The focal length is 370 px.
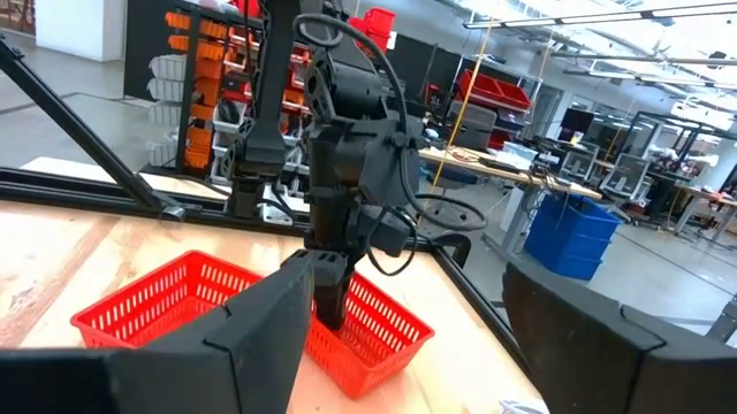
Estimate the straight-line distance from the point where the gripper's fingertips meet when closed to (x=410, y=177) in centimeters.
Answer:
23.2

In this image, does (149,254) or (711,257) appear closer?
(149,254)

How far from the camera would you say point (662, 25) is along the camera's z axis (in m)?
4.166

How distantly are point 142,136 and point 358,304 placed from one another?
10.484ft

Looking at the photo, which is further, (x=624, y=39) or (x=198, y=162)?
(x=624, y=39)

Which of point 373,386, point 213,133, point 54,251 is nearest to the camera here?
point 373,386

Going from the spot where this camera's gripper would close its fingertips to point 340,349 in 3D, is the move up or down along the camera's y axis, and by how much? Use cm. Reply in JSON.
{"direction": "down", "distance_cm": 11.9}

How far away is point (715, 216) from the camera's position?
4791mm

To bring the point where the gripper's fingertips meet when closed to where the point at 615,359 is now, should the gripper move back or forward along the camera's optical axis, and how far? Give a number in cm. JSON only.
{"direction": "back", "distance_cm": 4.7}

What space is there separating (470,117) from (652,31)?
9.324ft

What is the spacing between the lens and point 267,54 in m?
0.521

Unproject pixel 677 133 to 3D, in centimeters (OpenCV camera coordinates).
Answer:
(389.3, -95.8, 468.8)

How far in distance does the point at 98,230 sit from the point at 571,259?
3192 mm

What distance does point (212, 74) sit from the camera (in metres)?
2.315

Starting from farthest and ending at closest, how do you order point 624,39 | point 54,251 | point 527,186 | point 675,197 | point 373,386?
point 675,197 → point 624,39 → point 527,186 → point 54,251 → point 373,386

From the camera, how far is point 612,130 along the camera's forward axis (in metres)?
4.780

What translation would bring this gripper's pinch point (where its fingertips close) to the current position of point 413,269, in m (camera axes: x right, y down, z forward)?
(0.067, 0.087, 0.550)

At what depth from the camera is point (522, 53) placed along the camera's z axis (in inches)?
187.12

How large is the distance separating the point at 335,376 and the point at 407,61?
453.1 cm

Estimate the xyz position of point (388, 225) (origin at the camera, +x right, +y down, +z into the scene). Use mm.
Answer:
(20, 17, 393)

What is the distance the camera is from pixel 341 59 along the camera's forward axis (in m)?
0.373

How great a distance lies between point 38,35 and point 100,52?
0.669 m

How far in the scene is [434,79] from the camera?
462.6cm

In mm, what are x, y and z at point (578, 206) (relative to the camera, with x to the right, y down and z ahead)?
(1689, -26, 3010)

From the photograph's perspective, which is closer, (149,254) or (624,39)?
(149,254)

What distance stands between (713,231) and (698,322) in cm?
295.0

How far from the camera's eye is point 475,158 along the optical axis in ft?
8.631
